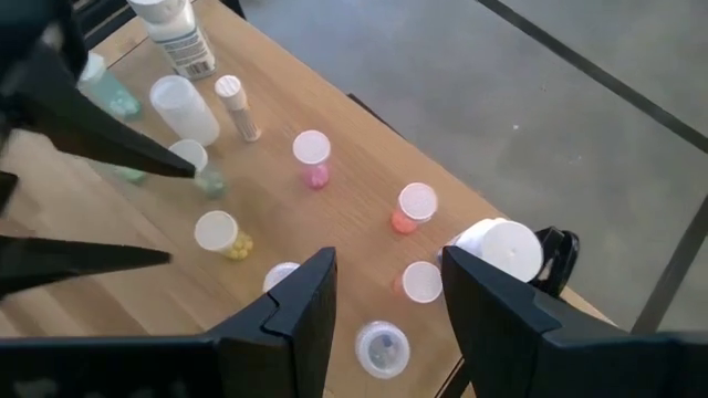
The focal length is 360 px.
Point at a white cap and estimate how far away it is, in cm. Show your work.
Position in the image: (382, 348)
Edges: (362, 329), (402, 369)
Apparent size = sqrt((402 - 362)^2 + (369 - 329)^2) = 57 px
Physical size ≈ 3.4 cm
Depth = focal length * physical size / apparent size = 360 * 3.4 / 57 = 21.5 cm
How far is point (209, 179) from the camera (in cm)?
30.5
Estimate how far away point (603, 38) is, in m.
1.627
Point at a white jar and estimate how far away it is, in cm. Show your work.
Position in the image: (175, 33)
Edges: (158, 44), (196, 20)
Apparent size = sqrt((196 - 158)^2 + (44 - 20)^2) = 45 px
Physical size ≈ 3.5 cm
Depth = focal length * physical size / apparent size = 360 * 3.5 / 45 = 28.0 cm
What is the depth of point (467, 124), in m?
1.446
